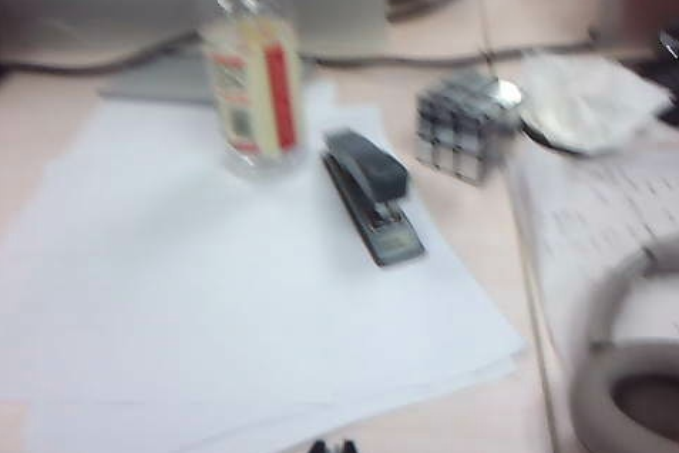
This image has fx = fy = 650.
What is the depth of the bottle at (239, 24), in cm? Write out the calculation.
Physical size ≈ 6.0 cm
Opposite edges: (200, 33), (289, 14)
Size in pixels = √((289 − 200)² + (33 − 14)²) = 91 px
Depth = focal length × physical size / size in pixels = 650 × 6.0 / 91 = 42.9 cm
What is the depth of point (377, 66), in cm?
63.6
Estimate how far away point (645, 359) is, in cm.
29.8
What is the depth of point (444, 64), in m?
0.630
